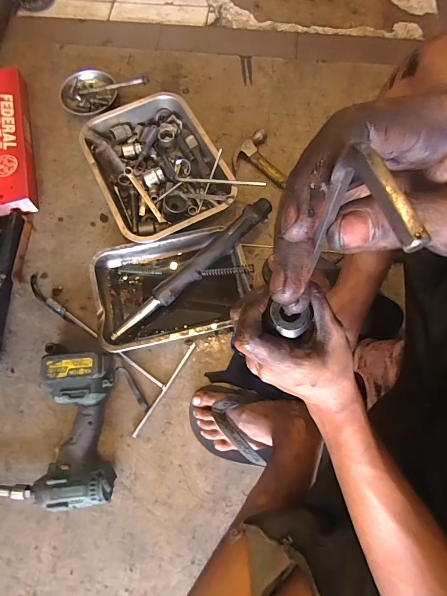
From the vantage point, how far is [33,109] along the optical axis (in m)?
0.896

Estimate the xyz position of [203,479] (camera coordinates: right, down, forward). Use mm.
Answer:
(-38, 321, 631)

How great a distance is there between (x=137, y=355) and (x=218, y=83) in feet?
2.520

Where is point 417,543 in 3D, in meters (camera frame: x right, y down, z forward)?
(0.145, 0.183, 0.277)

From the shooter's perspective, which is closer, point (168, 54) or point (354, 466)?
point (354, 466)

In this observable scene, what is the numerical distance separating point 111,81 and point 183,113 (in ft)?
0.805

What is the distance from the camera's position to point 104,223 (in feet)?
2.518

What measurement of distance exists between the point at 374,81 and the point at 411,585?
1.079 metres

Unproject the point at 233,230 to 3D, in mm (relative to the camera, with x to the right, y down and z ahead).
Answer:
(18, -136, 666)

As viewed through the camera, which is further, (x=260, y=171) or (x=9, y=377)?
(x=260, y=171)

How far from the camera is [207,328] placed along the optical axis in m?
0.651

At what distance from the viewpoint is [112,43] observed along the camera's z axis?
979 mm

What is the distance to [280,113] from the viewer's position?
868mm

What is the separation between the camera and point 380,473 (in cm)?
28.2

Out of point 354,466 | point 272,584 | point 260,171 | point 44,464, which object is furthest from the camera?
point 260,171

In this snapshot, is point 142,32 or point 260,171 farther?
point 142,32

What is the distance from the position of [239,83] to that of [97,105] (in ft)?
1.286

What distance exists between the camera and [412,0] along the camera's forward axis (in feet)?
3.397

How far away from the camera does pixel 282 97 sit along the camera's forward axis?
891 millimetres

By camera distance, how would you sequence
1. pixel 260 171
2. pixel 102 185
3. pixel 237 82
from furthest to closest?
pixel 237 82 > pixel 260 171 > pixel 102 185

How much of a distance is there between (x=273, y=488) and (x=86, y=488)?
31.3cm

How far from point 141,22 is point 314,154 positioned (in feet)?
4.184

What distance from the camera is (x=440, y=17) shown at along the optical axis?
100.9 cm
